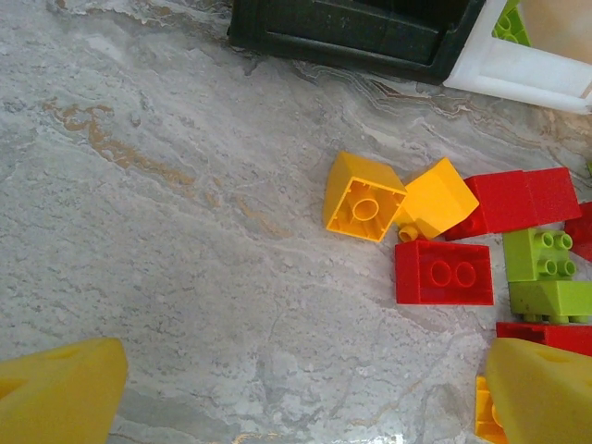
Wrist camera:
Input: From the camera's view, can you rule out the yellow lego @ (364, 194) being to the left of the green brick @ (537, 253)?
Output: No.
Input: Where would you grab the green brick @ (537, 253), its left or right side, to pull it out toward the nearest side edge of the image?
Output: Right.
